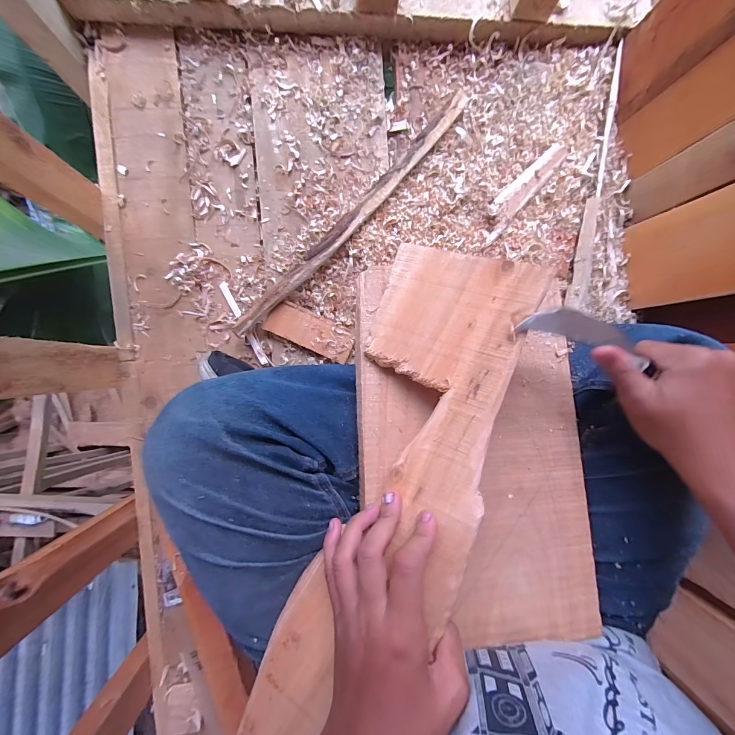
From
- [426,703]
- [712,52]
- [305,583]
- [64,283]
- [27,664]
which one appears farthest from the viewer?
[27,664]

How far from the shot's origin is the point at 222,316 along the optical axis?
17.83 inches

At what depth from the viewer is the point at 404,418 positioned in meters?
0.290

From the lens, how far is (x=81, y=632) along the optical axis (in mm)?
1175

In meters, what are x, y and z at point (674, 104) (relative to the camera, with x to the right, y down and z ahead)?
(0.377, -0.324, 0.420)

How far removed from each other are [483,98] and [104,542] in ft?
2.438

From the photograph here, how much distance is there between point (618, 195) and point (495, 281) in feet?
1.282

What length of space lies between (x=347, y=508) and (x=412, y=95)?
53.2 centimetres

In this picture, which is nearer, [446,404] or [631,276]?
[446,404]

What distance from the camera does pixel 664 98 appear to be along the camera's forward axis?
0.430 m

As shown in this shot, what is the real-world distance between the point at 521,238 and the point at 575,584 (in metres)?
0.414

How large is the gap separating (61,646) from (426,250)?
1.805 metres

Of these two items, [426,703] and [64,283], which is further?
[64,283]

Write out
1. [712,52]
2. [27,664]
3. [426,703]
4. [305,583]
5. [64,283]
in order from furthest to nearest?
[27,664]
[64,283]
[712,52]
[305,583]
[426,703]

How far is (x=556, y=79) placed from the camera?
18.97 inches

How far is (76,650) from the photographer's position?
3.824 feet

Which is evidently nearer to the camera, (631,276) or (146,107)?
(146,107)

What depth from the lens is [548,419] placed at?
315mm

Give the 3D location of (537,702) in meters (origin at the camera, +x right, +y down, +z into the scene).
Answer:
(0.104, 0.205, 0.209)

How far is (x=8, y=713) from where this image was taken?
1.164 meters

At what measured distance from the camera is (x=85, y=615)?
118.7 centimetres

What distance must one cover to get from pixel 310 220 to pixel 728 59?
0.484m

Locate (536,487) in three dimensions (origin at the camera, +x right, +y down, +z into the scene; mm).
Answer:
(149, 106, 303)
